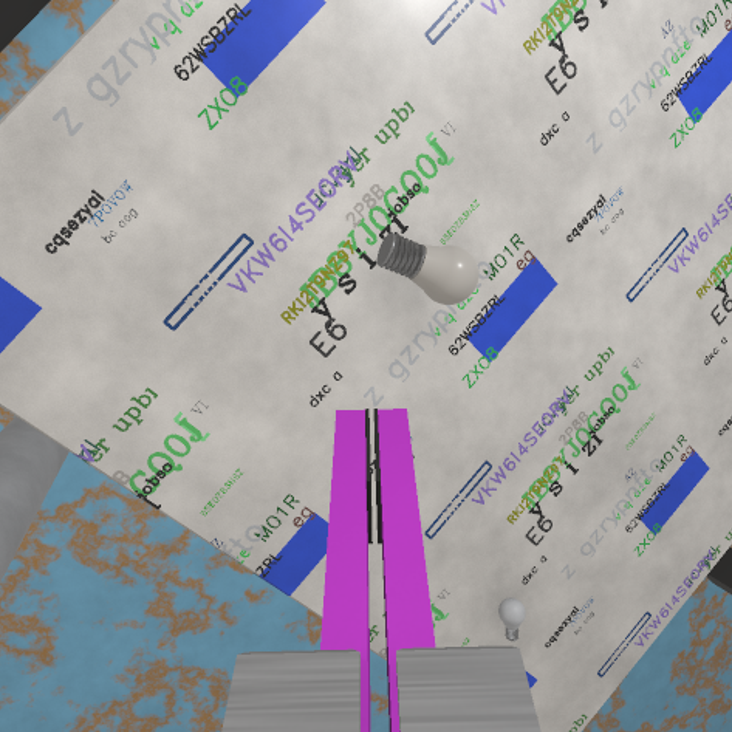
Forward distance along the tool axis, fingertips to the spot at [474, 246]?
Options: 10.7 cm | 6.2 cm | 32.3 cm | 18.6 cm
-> 32.3 cm
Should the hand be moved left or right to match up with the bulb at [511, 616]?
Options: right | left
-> right
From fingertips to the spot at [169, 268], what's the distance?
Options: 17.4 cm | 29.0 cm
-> 29.0 cm
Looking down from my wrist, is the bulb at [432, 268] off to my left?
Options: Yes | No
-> No
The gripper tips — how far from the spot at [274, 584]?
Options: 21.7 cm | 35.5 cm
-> 35.5 cm
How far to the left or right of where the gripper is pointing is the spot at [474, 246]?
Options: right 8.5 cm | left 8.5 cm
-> right 8.5 cm
